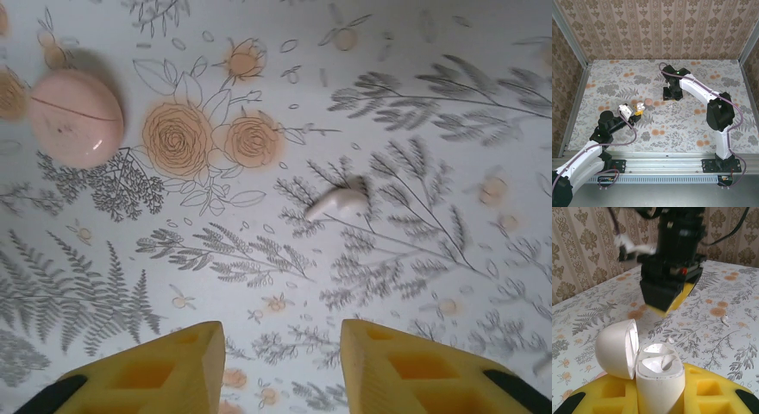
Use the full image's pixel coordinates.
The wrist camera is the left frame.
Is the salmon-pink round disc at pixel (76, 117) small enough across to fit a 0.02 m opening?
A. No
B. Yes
A
